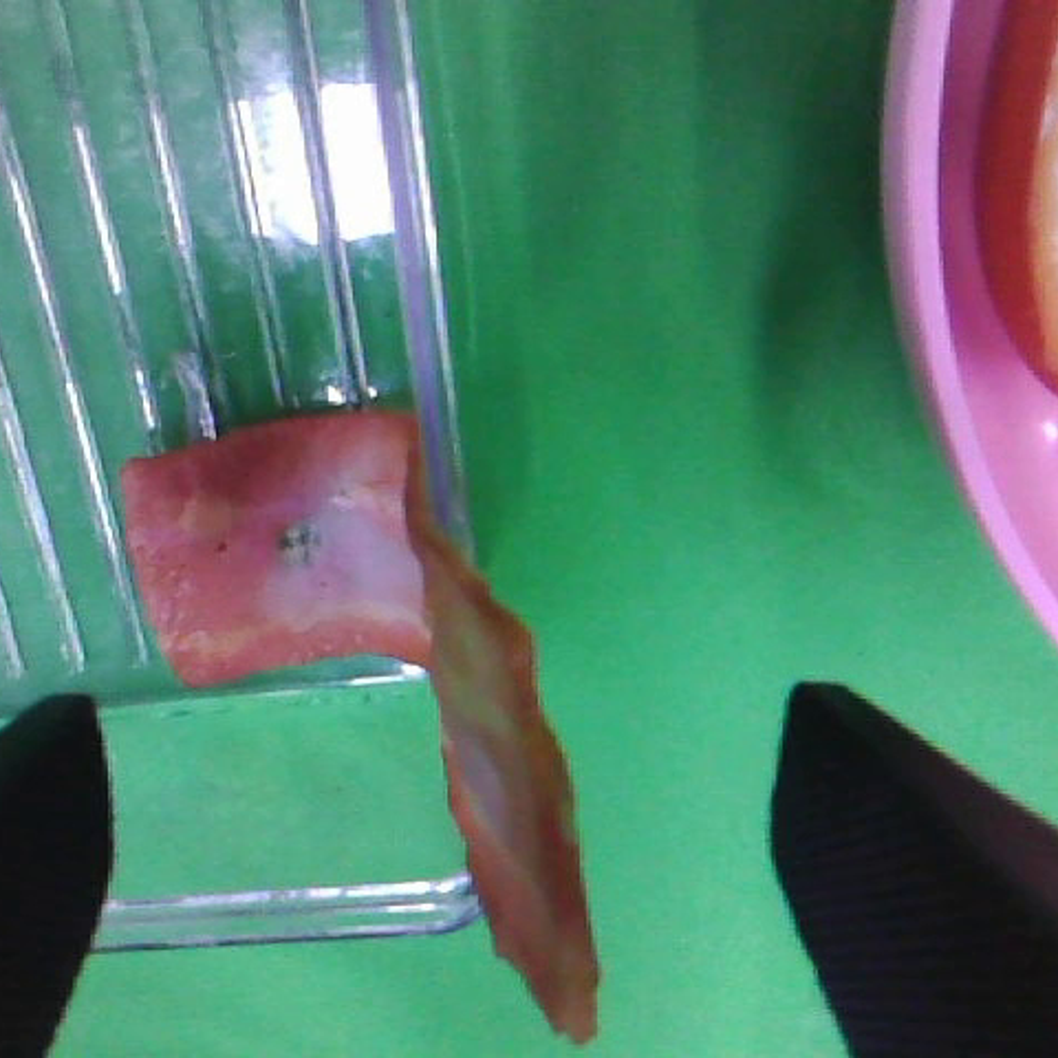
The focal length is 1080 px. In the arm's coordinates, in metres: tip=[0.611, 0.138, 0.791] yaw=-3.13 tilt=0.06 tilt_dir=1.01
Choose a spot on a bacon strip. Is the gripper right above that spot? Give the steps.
Bacon strip: pixel (292, 554)
Spot straight below the gripper: (445, 530)
Offset right in the picture ≈ -0.024 m
Offset up in the picture ≈ -0.004 m
Picture right, in the arm's axes = (cos(yaw), sin(yaw)) = (cos(-3.13), sin(-3.13)) = (-1.000, -0.012)
Picture up, in the arm's axes = (-sin(yaw), cos(yaw)) = (0.012, -1.000)
Move = offset right × picture right + offset up × picture up = -0.024 × (-1.000, -0.012) + (-0.004) × (0.012, -1.000) = (0.024, 0.004) m
New position = tip + move = (0.611, 0.138) + (0.024, 0.004) = (0.635, 0.142) m
Distance to move = √(0.024² + 0.004²) = 0.024 m
Lined up (within 0.02 m)? 0.024 ≥ 0.02, so no
